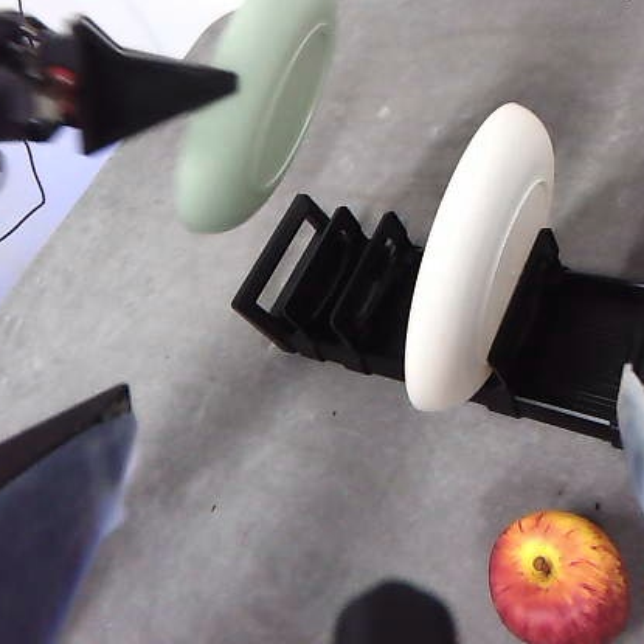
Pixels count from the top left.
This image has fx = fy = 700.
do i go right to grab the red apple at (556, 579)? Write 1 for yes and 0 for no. 1
